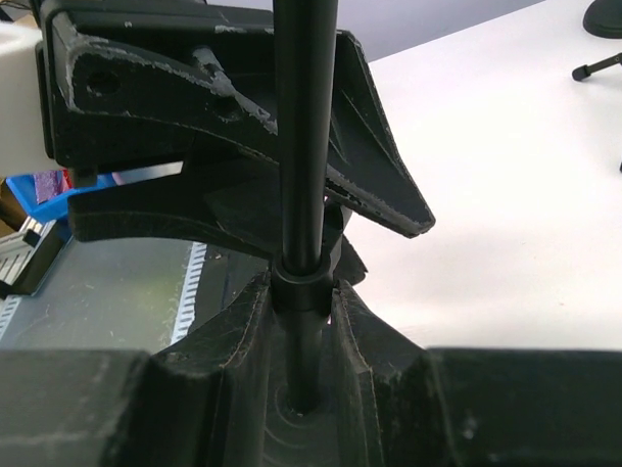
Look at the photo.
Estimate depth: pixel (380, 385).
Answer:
1.9 inches
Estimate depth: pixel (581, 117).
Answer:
18.6 inches
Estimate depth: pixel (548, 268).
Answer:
14.9 inches
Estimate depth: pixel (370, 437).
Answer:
2.4 inches
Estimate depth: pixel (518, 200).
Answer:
17.1 inches
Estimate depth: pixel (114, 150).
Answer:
5.6 inches
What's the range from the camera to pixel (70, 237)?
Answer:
28.5 inches
